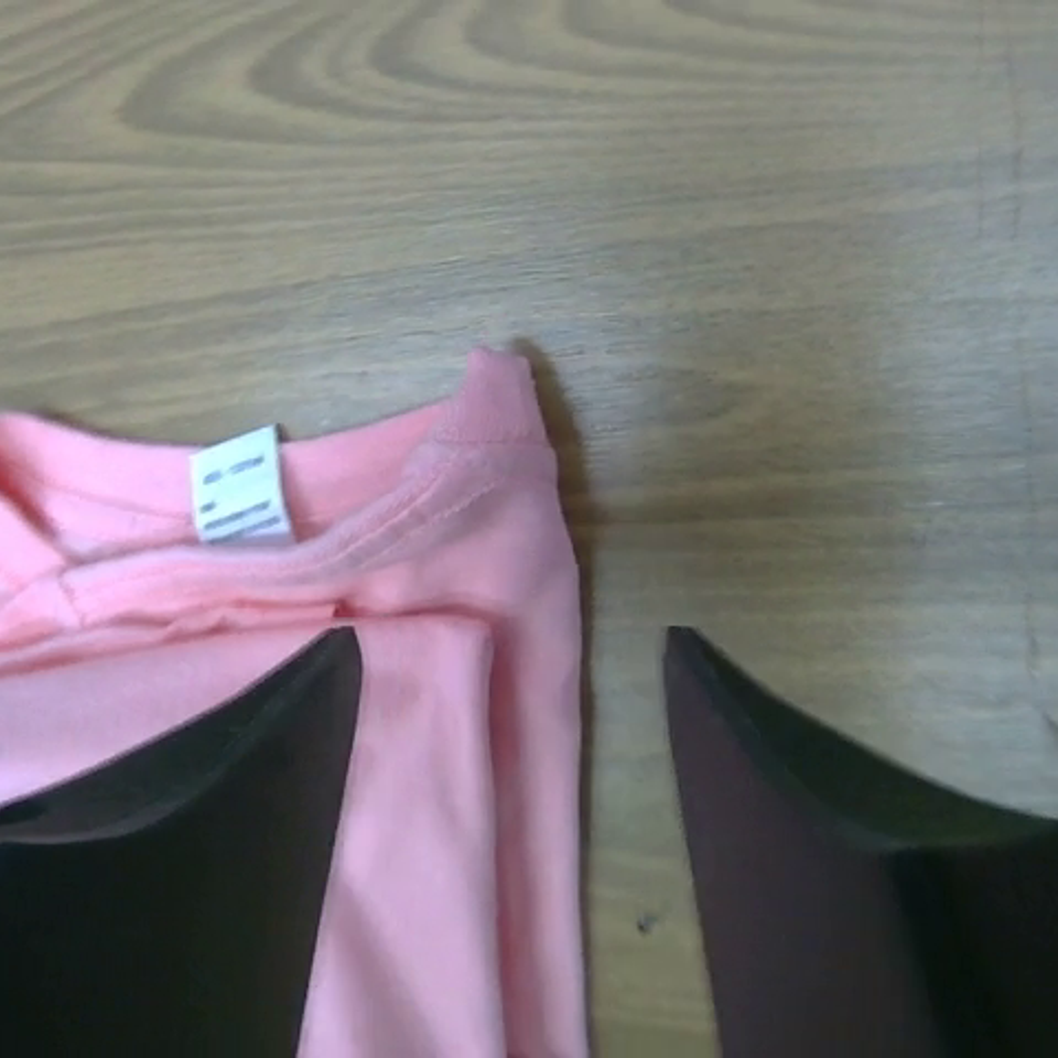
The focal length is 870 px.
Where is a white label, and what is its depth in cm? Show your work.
Location: (236, 490)
Endpoints: (230, 439), (245, 543)
Apparent span = sqrt((245 - 230)^2 + (543 - 439)^2) = 105 px
Actual span: about 2.6 cm
Depth = focal length * actual span / apparent span = 870 * 2.6 / 105 = 21.5 cm
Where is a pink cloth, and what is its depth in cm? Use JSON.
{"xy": [36, 616], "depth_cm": 23.2}
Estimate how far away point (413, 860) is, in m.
0.201
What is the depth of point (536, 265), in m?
0.180
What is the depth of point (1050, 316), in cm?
15.6
